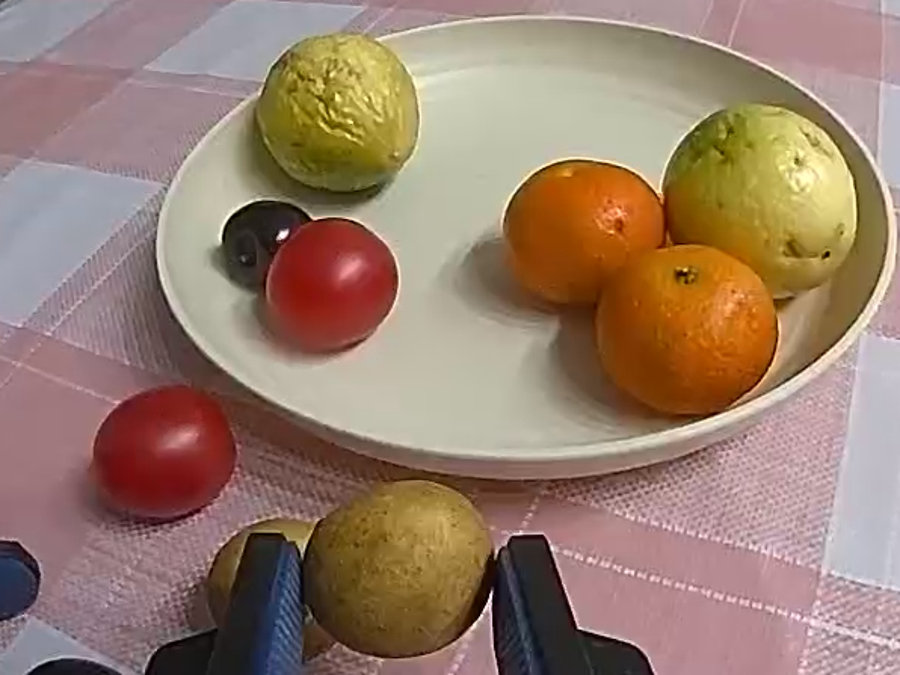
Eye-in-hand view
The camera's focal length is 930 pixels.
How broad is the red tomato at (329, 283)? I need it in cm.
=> 3.3
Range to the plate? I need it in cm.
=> 22.4
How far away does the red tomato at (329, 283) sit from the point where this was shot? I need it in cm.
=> 22.3
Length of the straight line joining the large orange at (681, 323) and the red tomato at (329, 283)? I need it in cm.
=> 8.4
